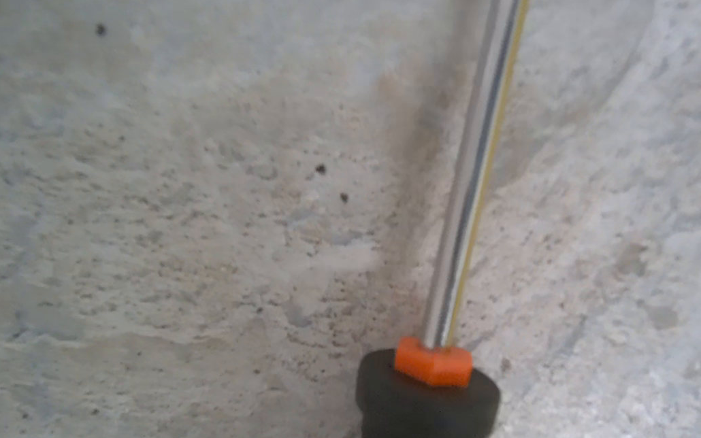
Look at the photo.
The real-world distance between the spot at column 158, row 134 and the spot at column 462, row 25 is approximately 5.5 centimetres.
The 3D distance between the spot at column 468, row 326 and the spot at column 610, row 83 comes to 4.8 centimetres.
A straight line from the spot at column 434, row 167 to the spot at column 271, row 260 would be 3.4 centimetres long.
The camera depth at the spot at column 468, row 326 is 8.7 centimetres.
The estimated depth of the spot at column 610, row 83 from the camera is 8.2 centimetres.
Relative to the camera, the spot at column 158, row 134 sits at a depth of 8.5 centimetres.
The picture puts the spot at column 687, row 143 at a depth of 8.2 centimetres.
